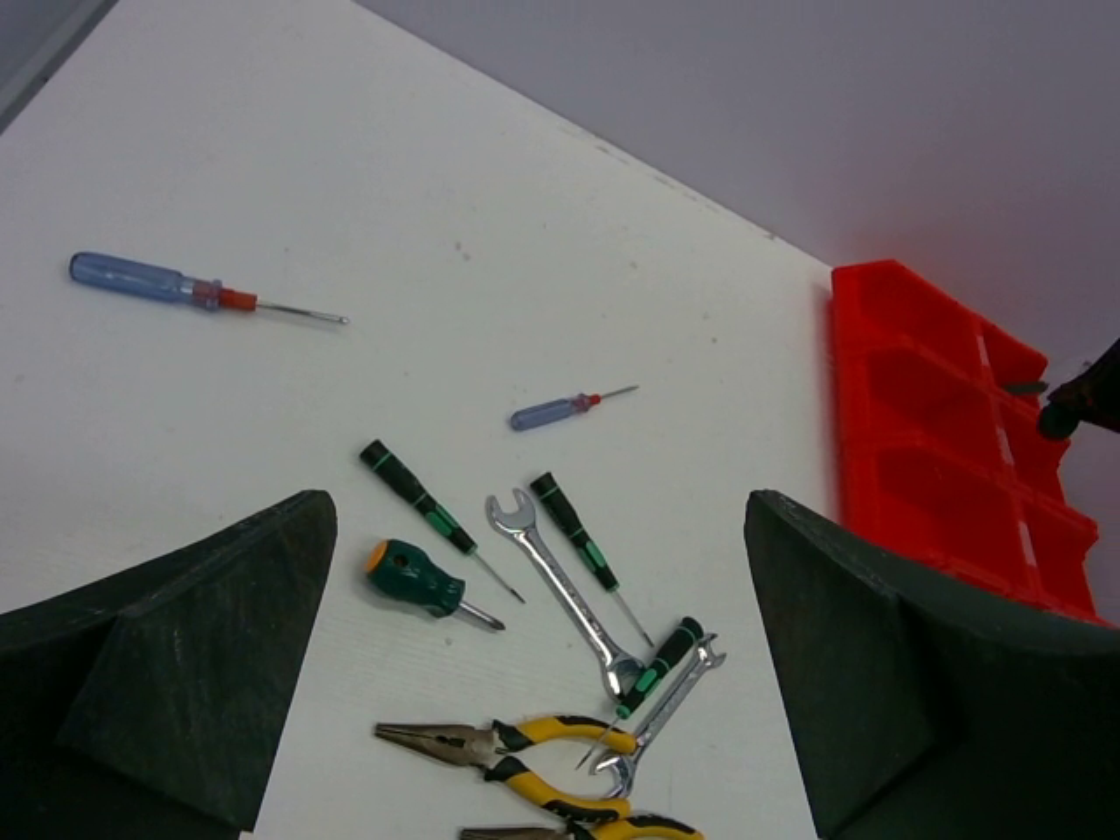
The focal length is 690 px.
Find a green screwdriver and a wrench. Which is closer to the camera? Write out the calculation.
Green screwdriver: at (403, 573), depth: about 39.8 cm
Wrench: at (515, 525), depth: about 47.8 cm
Compare the depths: 39.8 < 47.8
Closer: green screwdriver
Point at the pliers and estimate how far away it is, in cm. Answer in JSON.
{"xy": [457, 744], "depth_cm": 39.4}
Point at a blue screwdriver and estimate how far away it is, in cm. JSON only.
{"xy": [95, 270], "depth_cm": 40.6}
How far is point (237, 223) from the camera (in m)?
0.48
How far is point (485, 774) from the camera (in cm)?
40.0
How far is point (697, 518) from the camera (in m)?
0.56
